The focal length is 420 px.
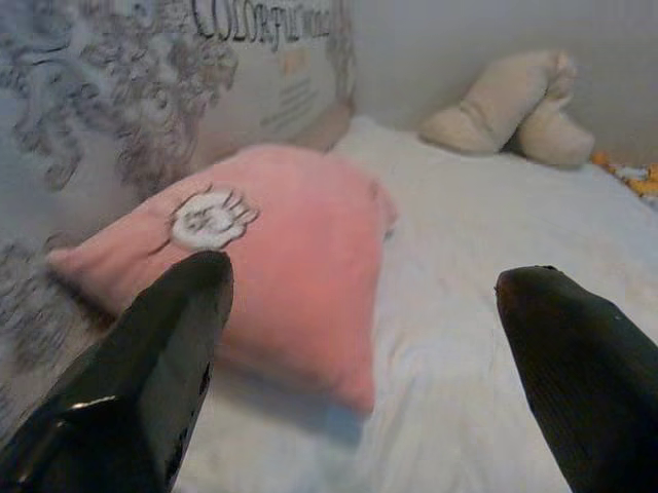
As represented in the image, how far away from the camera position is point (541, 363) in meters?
0.08

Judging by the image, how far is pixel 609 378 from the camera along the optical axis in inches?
2.46

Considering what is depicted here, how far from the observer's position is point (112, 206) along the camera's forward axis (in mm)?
396

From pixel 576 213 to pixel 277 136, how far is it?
2.131 ft

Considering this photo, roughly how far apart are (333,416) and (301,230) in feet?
0.55

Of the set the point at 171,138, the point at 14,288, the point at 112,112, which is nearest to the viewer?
the point at 14,288

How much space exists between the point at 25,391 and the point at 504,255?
63.1 centimetres

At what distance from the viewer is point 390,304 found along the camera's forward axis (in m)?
0.50

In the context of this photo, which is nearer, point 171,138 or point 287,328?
point 287,328

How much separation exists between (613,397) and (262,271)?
30.0 centimetres

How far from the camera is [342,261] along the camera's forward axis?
0.39 meters

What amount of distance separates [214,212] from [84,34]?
0.594 feet

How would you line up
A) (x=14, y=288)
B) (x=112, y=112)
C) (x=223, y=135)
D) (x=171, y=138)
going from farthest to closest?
1. (x=223, y=135)
2. (x=171, y=138)
3. (x=112, y=112)
4. (x=14, y=288)

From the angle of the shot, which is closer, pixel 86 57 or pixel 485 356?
pixel 86 57

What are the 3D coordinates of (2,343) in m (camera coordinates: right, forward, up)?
(-0.227, 0.286, -0.066)

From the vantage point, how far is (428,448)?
1.174 ft

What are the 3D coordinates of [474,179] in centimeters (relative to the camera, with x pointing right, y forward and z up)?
(33.4, 98.9, 16.3)

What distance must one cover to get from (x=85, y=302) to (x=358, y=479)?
270mm

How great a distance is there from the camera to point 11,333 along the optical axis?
0.29m

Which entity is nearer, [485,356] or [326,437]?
[326,437]

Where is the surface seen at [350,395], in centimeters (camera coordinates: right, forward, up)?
(1.3, 32.1, -11.4)

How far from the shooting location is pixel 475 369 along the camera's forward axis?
0.43m

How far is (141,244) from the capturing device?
0.35 meters
